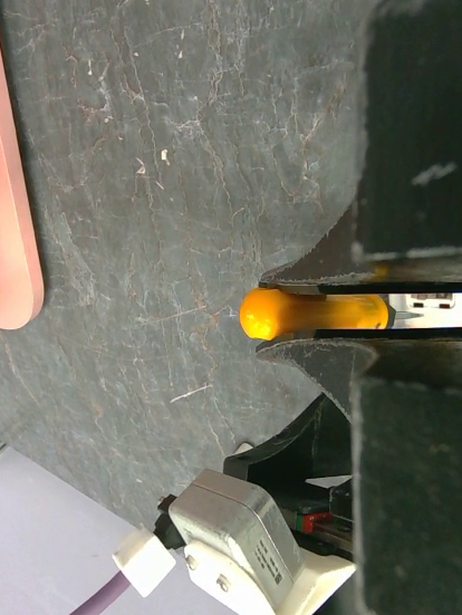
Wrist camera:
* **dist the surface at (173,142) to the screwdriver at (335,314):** 8.1 in
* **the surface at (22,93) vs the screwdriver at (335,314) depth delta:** 7.6 in
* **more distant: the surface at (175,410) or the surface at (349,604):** The surface at (175,410)
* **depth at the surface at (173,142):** 11.5 in
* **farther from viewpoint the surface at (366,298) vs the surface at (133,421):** The surface at (133,421)
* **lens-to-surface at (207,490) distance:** 6.8 in
